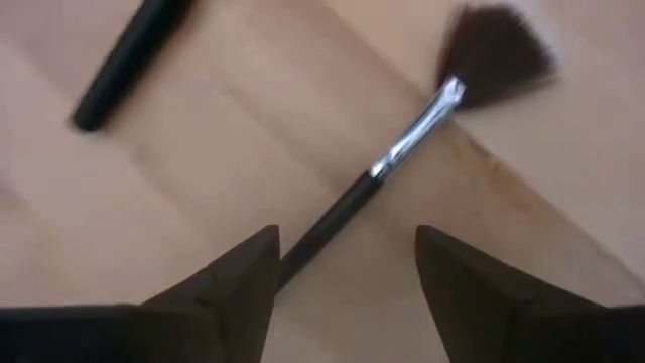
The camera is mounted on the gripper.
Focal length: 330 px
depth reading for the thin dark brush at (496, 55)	10.8 centimeters
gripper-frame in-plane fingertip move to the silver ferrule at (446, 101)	Right 3.2 centimeters, then up 4.3 centimeters
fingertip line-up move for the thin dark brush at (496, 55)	Right 4.8 centimeters, then up 5.7 centimeters
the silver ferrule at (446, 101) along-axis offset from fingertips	1.5 centimeters
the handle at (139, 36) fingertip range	10.7 centimeters
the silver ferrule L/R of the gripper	Right
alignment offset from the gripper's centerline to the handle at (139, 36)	Left 7.8 centimeters, then up 6.4 centimeters
